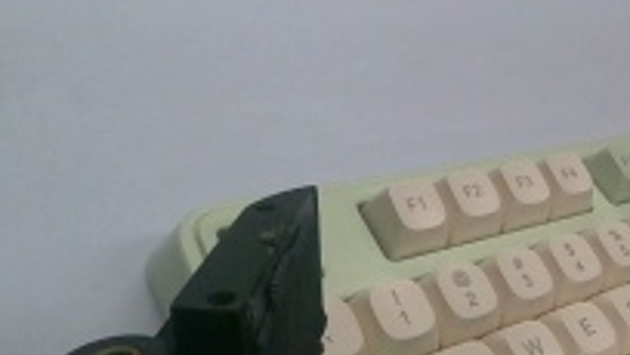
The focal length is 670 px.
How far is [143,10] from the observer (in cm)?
28.5

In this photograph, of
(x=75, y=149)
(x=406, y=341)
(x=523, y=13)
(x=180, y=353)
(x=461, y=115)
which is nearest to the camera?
(x=180, y=353)

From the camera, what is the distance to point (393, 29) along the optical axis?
1.048 feet

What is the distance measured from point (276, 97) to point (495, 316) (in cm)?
13.5

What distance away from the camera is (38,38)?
0.26m

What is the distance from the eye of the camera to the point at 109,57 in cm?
25.7

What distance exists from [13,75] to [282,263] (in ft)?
0.61

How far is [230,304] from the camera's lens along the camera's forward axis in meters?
0.07

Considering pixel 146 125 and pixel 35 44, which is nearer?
pixel 146 125

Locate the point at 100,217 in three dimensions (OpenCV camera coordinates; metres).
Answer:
(-0.059, 0.012, 0.200)

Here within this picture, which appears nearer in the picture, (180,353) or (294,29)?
(180,353)

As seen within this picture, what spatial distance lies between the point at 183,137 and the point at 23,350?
89 mm

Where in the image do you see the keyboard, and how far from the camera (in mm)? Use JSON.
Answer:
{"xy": [575, 322], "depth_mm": 159}

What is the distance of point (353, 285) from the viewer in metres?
0.16

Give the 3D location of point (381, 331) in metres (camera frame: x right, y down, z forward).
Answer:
(0.015, 0.033, 0.143)

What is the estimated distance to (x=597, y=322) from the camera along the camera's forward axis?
0.16 meters

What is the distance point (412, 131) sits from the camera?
0.26 metres

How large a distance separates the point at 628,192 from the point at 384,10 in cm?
16.7
